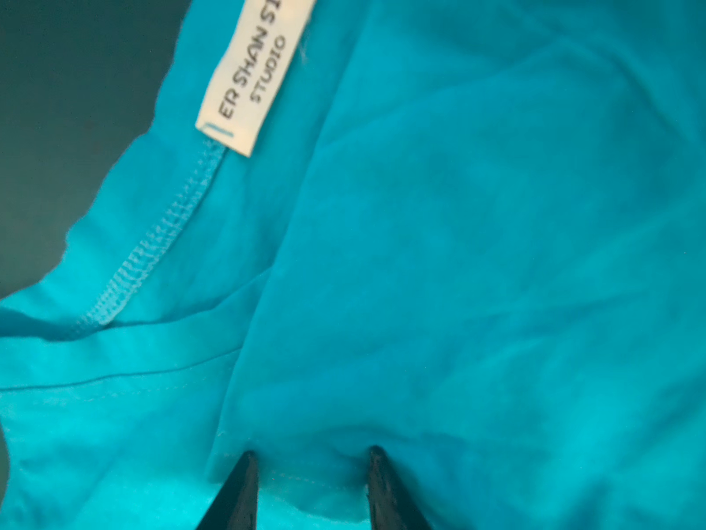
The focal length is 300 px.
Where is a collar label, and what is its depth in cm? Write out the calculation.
Pixel: (255, 73)
Edges: (225, 54), (283, 79)
Apparent size = sqrt((283 - 225)^2 + (79 - 54)^2) = 63 px
Actual size: about 1.6 cm
Depth = focal length * actual size / apparent size = 300 * 1.6 / 63 = 7.6 cm
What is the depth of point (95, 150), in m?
0.085
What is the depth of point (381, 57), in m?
0.074
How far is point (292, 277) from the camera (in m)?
0.084
